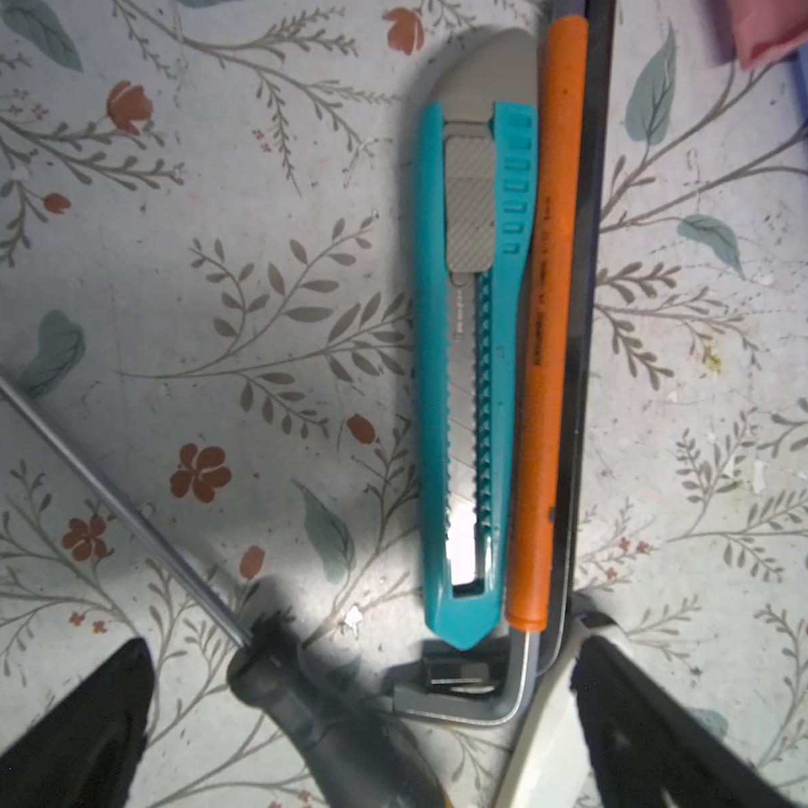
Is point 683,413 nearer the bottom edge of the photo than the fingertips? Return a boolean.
false

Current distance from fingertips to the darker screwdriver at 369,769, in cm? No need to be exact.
5 cm

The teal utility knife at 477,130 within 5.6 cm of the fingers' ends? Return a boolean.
false

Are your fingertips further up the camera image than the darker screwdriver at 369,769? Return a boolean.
true

